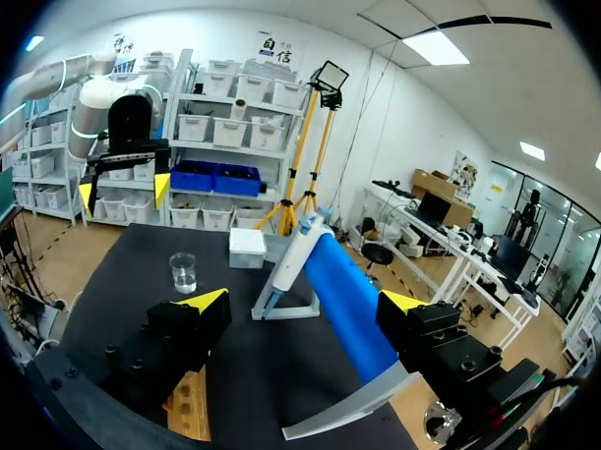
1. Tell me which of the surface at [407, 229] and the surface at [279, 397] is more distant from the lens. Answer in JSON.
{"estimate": "surface at [407, 229]"}
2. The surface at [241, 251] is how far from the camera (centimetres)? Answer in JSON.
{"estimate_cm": 56.5}
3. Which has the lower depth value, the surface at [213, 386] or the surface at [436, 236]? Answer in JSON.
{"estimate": "surface at [213, 386]"}
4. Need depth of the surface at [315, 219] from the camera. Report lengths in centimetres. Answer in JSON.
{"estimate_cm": 29.4}
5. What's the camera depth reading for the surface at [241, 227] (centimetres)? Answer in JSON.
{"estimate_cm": 206.9}
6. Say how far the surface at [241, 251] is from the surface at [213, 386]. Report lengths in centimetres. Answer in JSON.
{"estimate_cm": 37.2}
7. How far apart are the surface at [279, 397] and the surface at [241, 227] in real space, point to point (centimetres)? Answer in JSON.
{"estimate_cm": 190.4}
